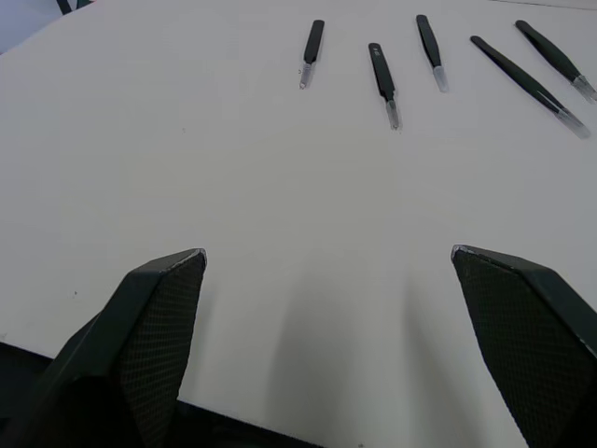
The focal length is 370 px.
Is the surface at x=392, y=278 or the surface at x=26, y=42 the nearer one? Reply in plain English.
The surface at x=392, y=278, I think.

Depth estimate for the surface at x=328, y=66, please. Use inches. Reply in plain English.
10.3 inches, roughly.

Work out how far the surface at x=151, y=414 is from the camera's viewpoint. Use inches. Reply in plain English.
The depth is 2.6 inches.

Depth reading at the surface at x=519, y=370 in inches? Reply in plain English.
Maybe 2.8 inches.

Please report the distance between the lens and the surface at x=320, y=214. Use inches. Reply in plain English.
Its depth is about 6.5 inches.

